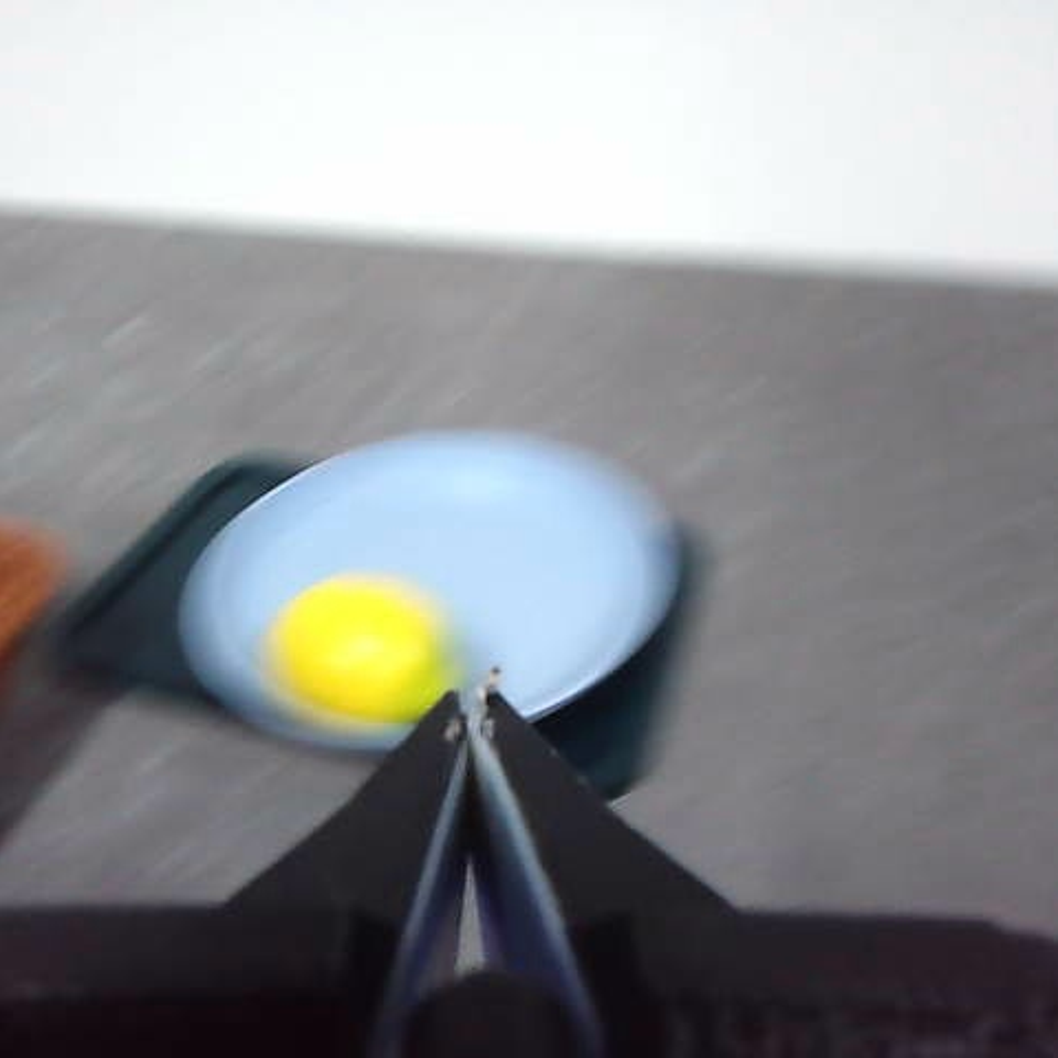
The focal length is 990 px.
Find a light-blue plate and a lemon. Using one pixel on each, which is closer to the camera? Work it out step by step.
Light-blue plate: pixel (545, 552), depth ≈ 46.0 cm
Lemon: pixel (358, 644), depth ≈ 35.6 cm
Depths: 35.6 < 46.0
Answer: lemon
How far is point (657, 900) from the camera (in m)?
0.08
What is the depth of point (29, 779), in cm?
38.4
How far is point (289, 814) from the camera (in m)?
0.37
